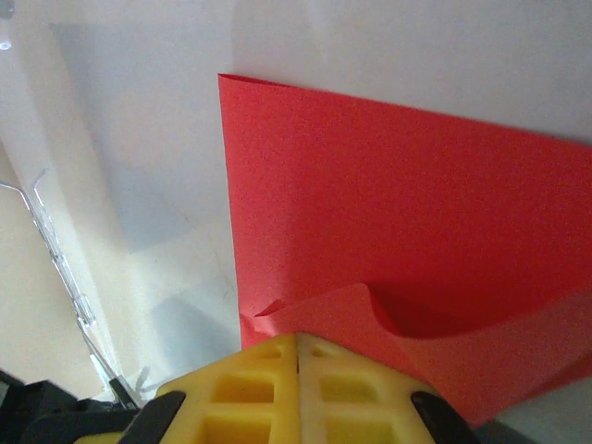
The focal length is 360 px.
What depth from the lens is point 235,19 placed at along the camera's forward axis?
2.81 inches

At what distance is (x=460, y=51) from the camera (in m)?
0.044

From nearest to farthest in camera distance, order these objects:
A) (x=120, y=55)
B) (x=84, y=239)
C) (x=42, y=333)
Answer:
1. (x=120, y=55)
2. (x=84, y=239)
3. (x=42, y=333)

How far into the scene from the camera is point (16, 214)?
0.573m

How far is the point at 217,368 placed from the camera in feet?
0.237

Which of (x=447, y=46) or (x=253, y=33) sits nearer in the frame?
(x=447, y=46)

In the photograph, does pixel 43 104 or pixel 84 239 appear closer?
pixel 43 104

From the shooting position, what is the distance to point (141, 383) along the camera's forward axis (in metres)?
0.340

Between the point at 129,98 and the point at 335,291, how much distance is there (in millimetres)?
99

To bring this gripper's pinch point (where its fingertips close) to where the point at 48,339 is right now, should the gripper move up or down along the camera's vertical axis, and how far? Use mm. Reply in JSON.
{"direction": "down", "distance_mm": 173}

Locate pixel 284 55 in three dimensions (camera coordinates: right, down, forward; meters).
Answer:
(-0.002, -0.030, 0.065)

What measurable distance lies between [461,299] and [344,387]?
3.2 cm

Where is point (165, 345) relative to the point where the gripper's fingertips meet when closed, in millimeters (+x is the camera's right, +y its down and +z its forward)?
(-77, 39, 118)

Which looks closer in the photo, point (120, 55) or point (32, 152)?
point (120, 55)

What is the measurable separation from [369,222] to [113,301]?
287 millimetres

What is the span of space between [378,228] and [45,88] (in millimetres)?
234

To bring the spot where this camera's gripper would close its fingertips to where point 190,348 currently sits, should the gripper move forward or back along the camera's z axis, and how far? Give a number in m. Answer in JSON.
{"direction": "forward", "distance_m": 0.083}

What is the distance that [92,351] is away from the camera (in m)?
0.626

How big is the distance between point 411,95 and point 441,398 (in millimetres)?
50

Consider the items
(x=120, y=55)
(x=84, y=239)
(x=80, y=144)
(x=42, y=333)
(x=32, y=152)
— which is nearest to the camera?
(x=120, y=55)

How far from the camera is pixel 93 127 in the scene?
6.57 inches

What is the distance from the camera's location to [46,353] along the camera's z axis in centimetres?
63.3

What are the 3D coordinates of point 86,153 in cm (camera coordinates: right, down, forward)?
(-11.2, -3.7, 19.4)

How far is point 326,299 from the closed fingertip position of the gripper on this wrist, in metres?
0.023

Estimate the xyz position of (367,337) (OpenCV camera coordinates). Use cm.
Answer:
(1.5, 2.3, 7.4)

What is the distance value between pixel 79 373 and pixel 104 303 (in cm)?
46.4

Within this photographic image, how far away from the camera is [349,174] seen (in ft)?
0.204
